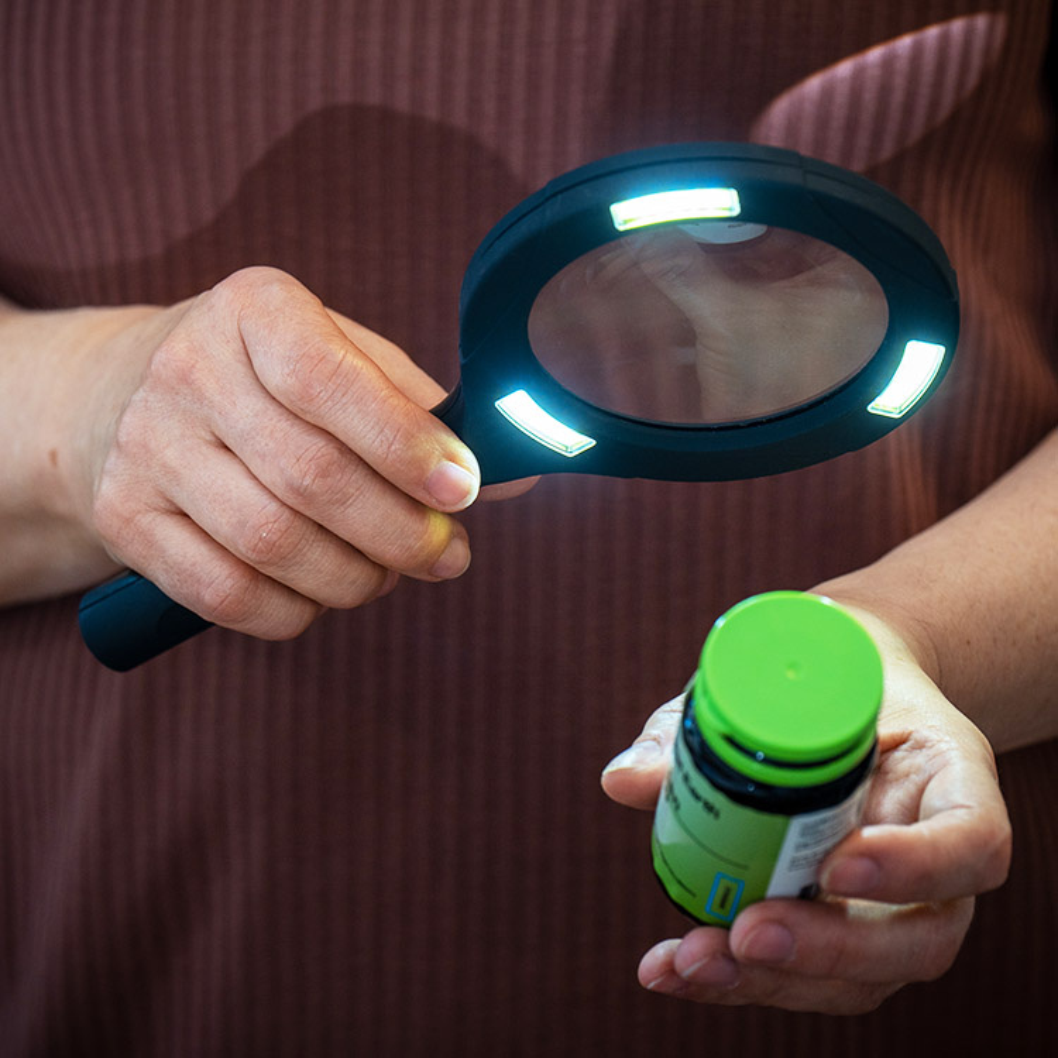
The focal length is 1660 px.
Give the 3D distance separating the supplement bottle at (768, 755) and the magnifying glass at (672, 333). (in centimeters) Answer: 11.7 cm
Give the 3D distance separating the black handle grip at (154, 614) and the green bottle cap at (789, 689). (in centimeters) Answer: 20.2 cm
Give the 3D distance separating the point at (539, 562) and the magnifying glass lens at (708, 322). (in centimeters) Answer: 15.6 cm
